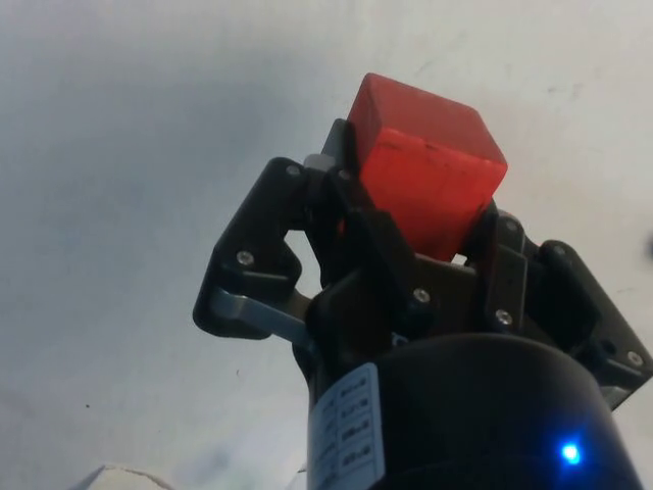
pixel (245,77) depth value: 0.36 m.
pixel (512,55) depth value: 0.37 m.
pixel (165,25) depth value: 0.34 m.
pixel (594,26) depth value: 0.36 m.
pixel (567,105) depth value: 0.39 m.
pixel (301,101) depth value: 0.38 m.
